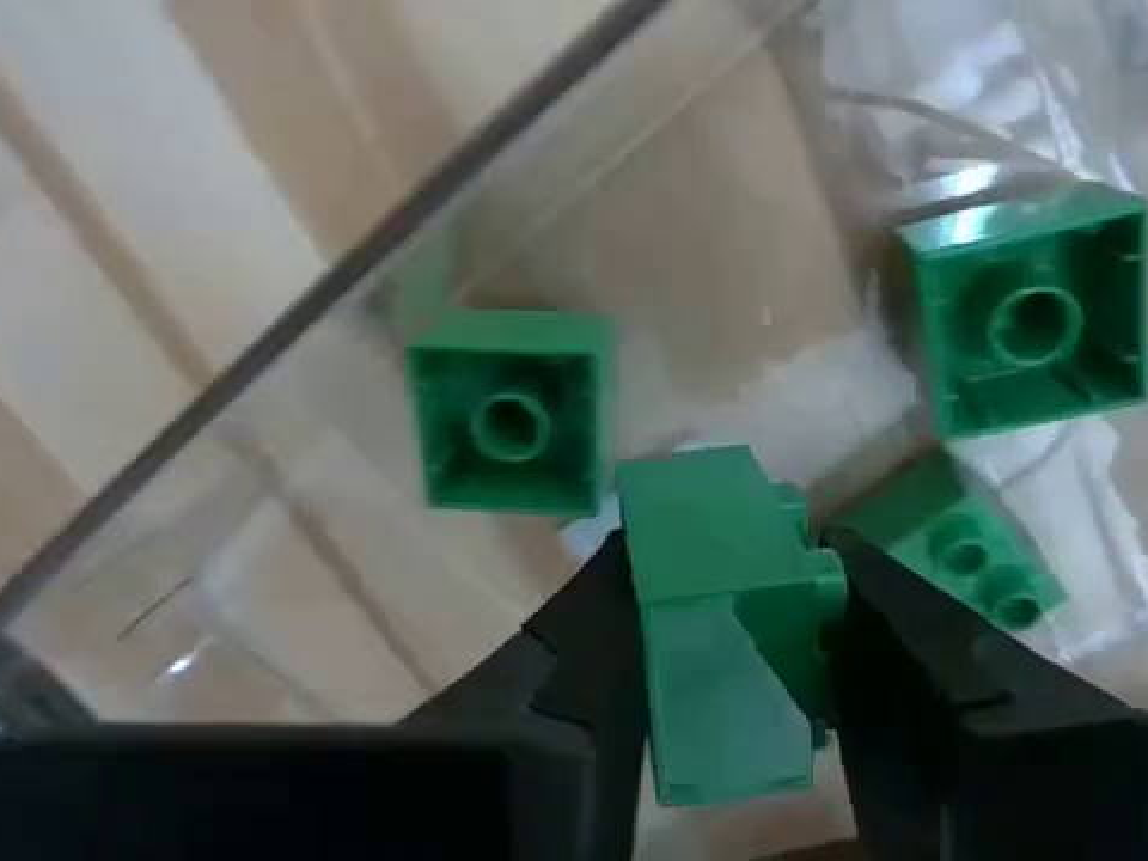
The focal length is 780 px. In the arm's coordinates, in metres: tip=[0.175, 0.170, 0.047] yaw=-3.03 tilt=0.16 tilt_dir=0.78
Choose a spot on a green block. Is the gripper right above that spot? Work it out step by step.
Green block: pixel (711, 630)
Going straight down, the gripper lands at: (717, 567)
Offset right in the picture: about 0.000 m
Offset up in the picture: about 0.008 m (measured in the arm's xy plane; from this camera angle, the point appears below the landing spot)
Picture right, in the arm's axes = (cos(yaw), sin(yaw)) = (cos(-3.03), sin(-3.03)) = (-0.994, -0.111)
Picture up, in the arm's axes = (-sin(yaw), cos(yaw)) = (0.111, -0.994)
Move = offset right * picture right + offset up * picture up = 0.000 * (-0.994, -0.111) + 0.008 * (0.111, -0.994) = (0.001, -0.008) m
New position = tip + move = (0.175, 0.170) + (0.001, -0.008) = (0.176, 0.162) m
Distance to move = sqrt(0.001^2 + (-0.008)^2) = 0.008 m
Lined up (within 0.02 m)? 0.008 < 0.02, so yes
